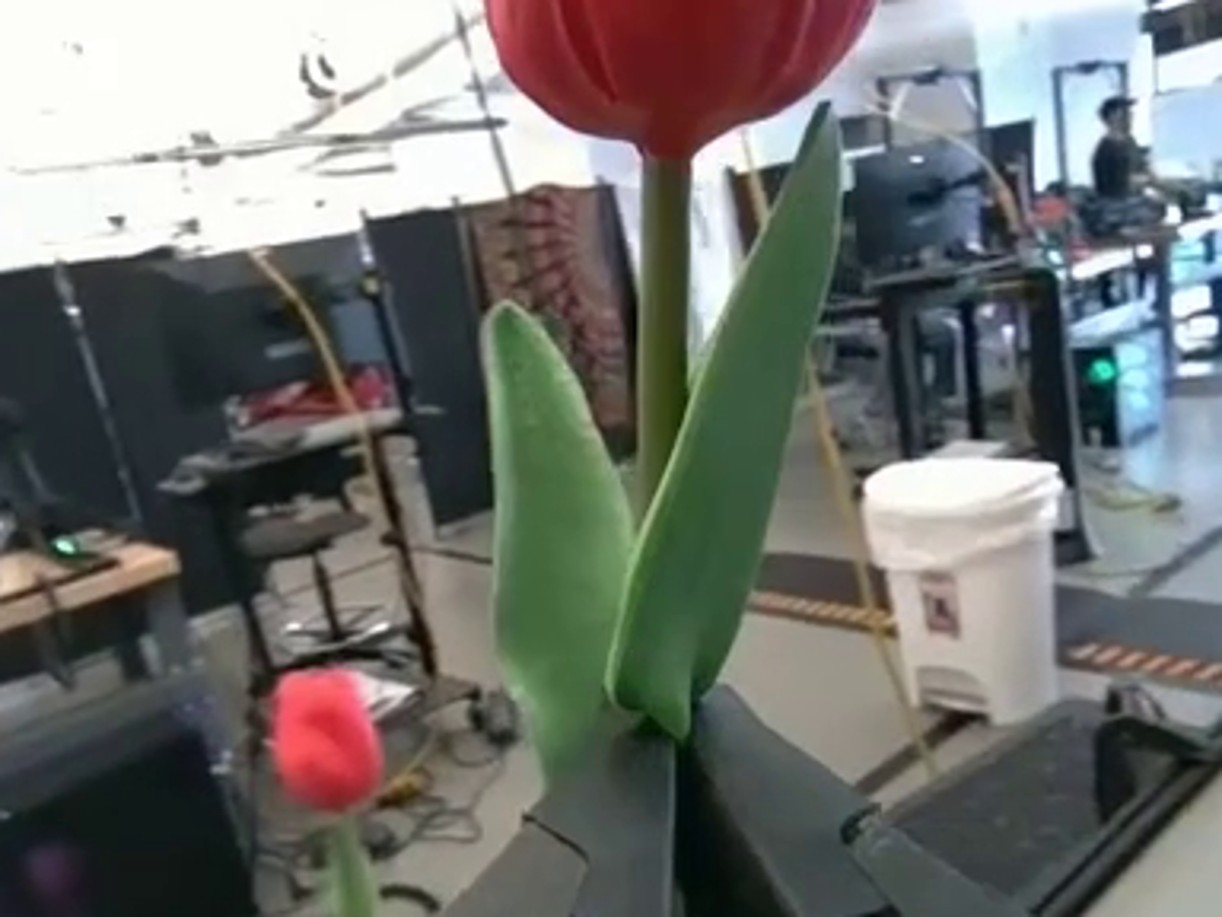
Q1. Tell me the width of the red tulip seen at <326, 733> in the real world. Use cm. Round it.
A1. Roughly 3 cm.

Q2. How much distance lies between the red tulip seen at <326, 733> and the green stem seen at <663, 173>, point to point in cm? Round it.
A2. Roughly 26 cm.

